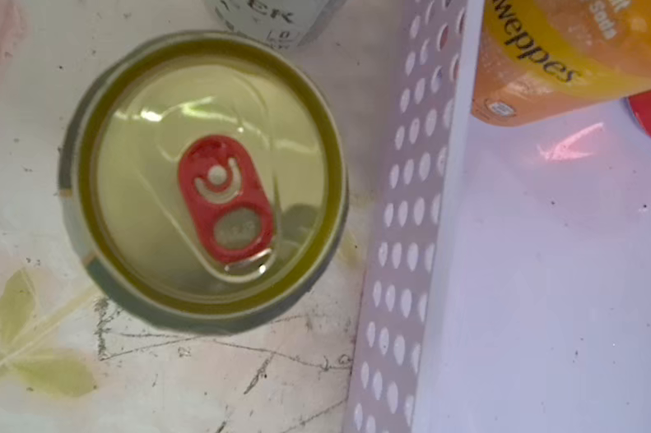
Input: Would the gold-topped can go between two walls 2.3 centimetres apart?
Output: No.
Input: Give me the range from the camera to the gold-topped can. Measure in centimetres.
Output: 11.2
